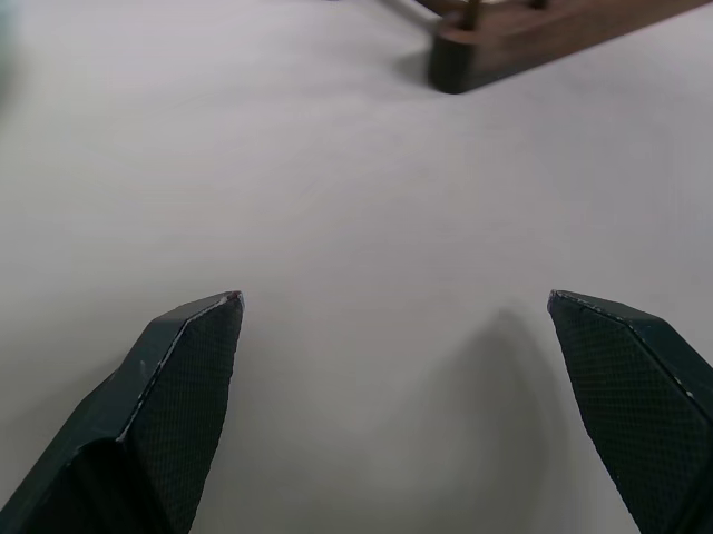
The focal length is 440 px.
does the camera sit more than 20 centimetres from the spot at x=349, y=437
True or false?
false

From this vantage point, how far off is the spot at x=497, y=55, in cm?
approx. 17.2 centimetres

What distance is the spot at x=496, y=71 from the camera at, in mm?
approx. 179 millimetres

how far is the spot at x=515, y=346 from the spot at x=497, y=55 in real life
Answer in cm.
approx. 12.4 centimetres

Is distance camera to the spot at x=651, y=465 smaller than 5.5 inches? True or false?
true

